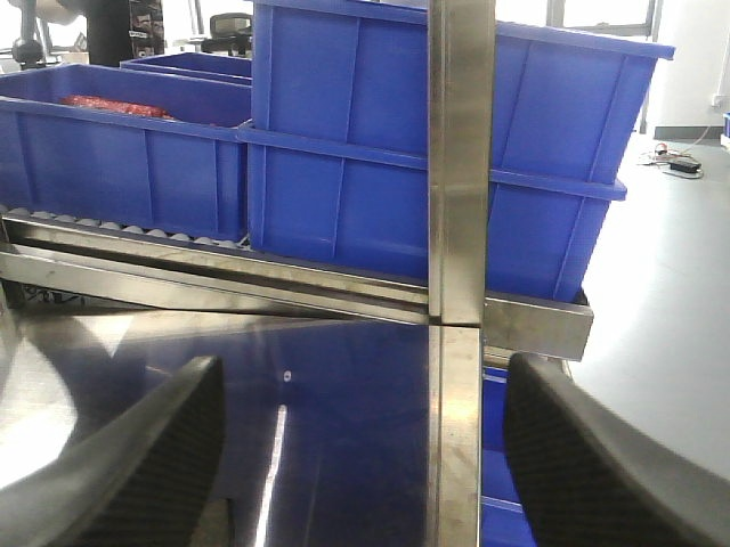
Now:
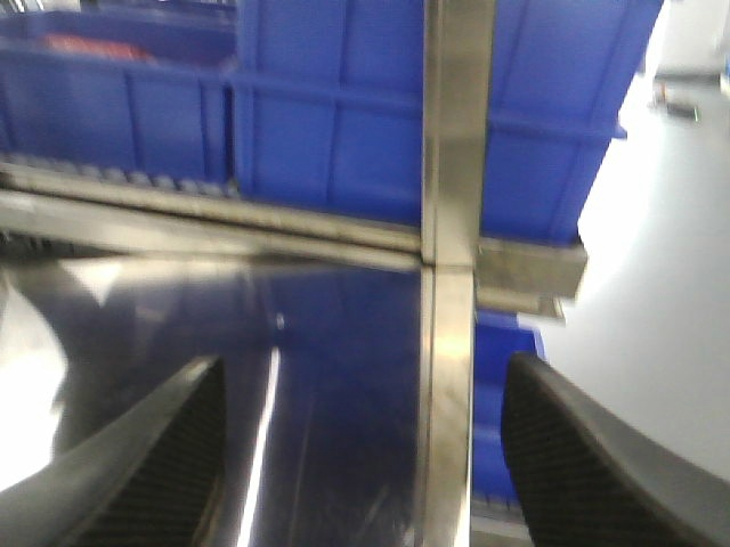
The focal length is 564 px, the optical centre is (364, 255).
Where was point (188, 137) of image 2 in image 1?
[204, 193]
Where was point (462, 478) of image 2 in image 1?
[472, 541]
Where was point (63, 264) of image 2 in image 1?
[76, 317]
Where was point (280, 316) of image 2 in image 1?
[288, 372]
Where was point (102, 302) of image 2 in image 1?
[112, 355]
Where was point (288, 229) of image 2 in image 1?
[297, 283]
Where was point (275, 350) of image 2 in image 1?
[282, 408]
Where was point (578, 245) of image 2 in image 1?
[584, 303]
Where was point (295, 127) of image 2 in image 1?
[306, 184]
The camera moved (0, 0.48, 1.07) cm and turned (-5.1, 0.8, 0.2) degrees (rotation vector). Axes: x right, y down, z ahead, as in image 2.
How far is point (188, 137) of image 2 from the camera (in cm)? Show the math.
Match in image 1: (204, 193)
Lens distortion: small
Without the rotation = (204, 193) rotated by (5.1, -0.8, -0.2) degrees = (193, 142)
Parallax in x = 193 − 188 = 5 px, too small to triangulate
Estimated depth ≈ 77.3 cm
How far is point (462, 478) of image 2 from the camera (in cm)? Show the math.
Match in image 1: (472, 541)
Lens distortion: small
Without the rotation = (472, 541) rotated by (5.1, -0.8, -0.2) degrees = (461, 479)
Parallax in x = 461 − 462 = -1 px, too small to triangulate
Estimated depth ≈ 39.7 cm
